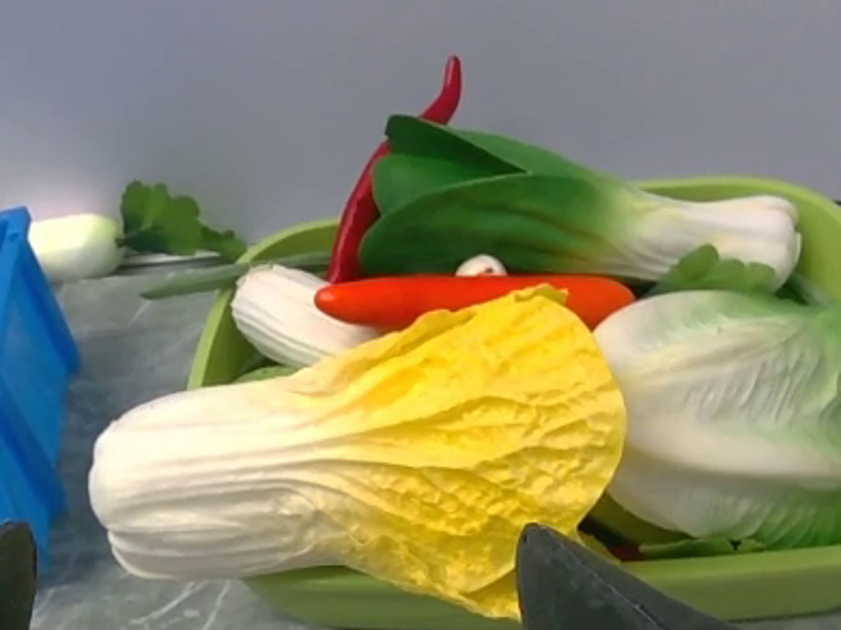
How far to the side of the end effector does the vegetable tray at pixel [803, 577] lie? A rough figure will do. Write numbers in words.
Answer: Eight inches to the right.
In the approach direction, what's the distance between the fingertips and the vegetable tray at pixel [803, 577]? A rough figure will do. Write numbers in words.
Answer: Four inches.
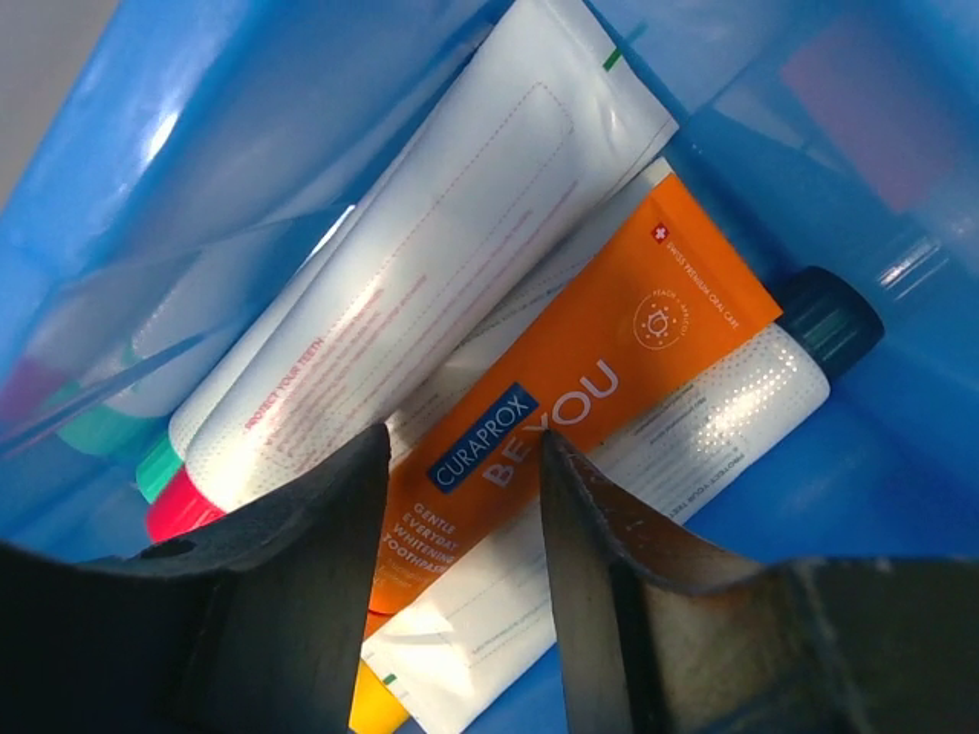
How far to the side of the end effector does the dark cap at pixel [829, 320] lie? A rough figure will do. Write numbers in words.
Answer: Three inches to the right.
